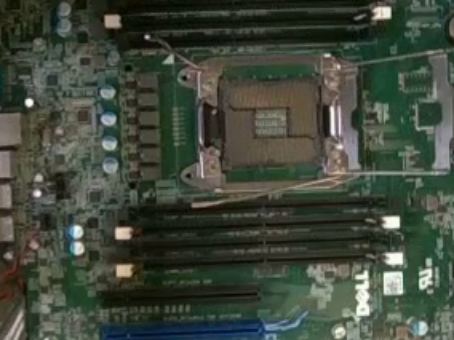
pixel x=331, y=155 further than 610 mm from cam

nope

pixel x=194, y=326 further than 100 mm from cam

yep

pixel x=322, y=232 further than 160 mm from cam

yep

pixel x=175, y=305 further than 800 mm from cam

nope

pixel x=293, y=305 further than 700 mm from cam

nope

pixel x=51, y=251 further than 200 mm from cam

yep

